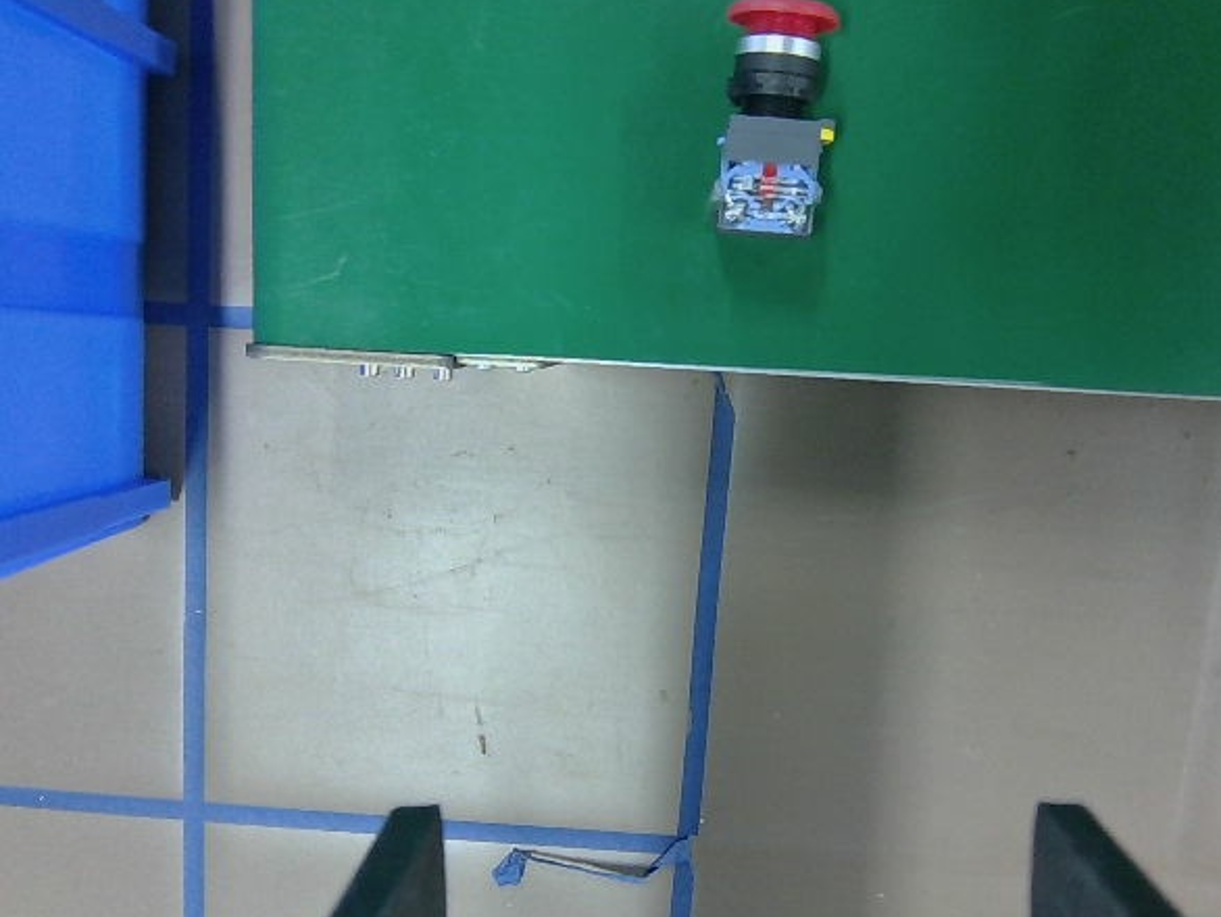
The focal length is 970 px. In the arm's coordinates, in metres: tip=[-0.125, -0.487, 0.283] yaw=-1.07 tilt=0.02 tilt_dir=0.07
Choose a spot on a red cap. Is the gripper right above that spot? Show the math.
Red cap: at (765, 13)
Where the gripper would land: (698, 541)
Offset right in the image ≈ 0.024 m
Offset up in the image ≈ 0.201 m
Image right, in the arm's axes = (cos(yaw), sin(yaw)) = (cos(-1.07), sin(-1.07)) = (0.480, -0.877)
Image up, in the arm's axes = (-sin(yaw), cos(yaw)) = (0.877, 0.480)
Move = offset right · image right + offset up · image up = 0.024 · (0.480, -0.877) + 0.201 · (0.877, 0.480) = (0.188, 0.075) m
Goal = tip + move = (-0.125, -0.487) + (0.188, 0.075) = (0.063, -0.412) m
Distance to move = √(0.188² + 0.075²) = 0.202 m
Lined up (within 0.02 m)? 0.202 ≥ 0.02, so no
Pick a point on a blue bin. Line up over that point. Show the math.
Blue bin: at (80, 51)
Where the gripper would land: (698, 541)
Offset right in the image ≈ -0.231 m
Offset up in the image ≈ 0.203 m
Image right, in the arm's axes = (cos(yaw), sin(yaw)) = (cos(-1.07), sin(-1.07)) = (0.480, -0.877)
Image up, in the arm's axes = (-sin(yaw), cos(yaw)) = (0.877, 0.480)
Move = offset right · image right + offset up · image up = -0.231 · (0.480, -0.877) + 0.203 · (0.877, 0.480) = (0.067, 0.300) m
Goal = tip + move = (-0.125, -0.487) + (0.067, 0.300) = (-0.058, -0.187) m
Distance to move = √(0.067² + 0.300²) = 0.307 m
Lined up to begin with (within 0.02 m)? 0.307 ≥ 0.02, so no
